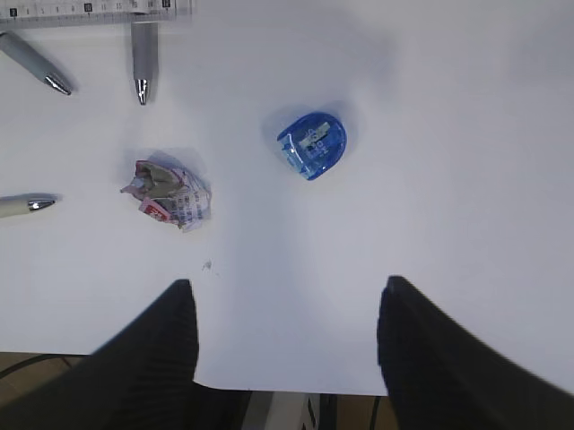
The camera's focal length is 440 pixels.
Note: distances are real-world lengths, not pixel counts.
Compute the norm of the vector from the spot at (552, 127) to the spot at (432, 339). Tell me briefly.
Somewhere around 0.237 m.
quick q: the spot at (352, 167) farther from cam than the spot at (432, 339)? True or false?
True
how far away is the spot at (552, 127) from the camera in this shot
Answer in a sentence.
The camera is 0.269 m from the spot at (552, 127).
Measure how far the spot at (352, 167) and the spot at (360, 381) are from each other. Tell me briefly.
approx 0.154 m
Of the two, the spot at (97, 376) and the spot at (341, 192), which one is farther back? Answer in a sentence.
I think the spot at (341, 192).
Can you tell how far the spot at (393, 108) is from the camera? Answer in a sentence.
It's 0.277 m away.
